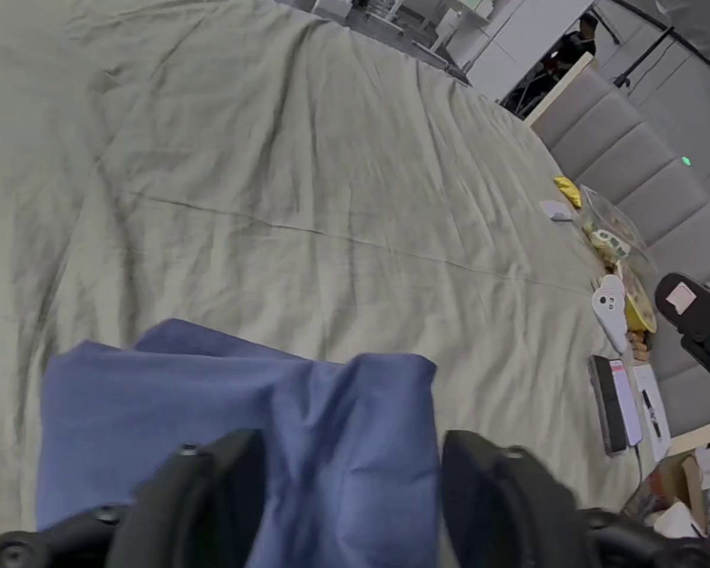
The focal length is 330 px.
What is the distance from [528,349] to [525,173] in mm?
515

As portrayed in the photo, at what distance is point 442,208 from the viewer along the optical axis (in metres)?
0.431

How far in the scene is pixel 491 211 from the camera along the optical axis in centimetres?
50.1

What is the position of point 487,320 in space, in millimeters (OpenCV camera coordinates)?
(150, 41, 359)

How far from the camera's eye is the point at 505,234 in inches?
19.17

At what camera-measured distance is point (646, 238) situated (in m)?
0.654

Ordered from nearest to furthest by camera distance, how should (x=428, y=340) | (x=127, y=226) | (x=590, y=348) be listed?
1. (x=127, y=226)
2. (x=428, y=340)
3. (x=590, y=348)

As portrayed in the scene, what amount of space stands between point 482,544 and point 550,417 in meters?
0.342

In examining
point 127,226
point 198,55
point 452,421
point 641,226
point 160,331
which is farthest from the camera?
point 641,226

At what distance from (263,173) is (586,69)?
3.904ft

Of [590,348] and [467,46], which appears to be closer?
[590,348]

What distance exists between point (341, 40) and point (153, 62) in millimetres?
477

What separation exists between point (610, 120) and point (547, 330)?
829mm

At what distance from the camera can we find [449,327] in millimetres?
324

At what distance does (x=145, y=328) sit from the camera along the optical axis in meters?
0.189

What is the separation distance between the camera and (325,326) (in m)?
0.257

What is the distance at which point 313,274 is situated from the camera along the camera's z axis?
0.907 feet

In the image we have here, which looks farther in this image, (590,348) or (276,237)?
(590,348)

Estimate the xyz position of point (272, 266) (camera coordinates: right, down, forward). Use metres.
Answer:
(-0.066, -0.014, 0.262)

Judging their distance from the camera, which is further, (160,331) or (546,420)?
(546,420)

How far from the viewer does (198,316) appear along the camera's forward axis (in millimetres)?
212

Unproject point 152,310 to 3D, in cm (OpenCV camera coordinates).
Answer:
(-13.5, 1.7, 19.7)

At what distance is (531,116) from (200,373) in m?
1.332
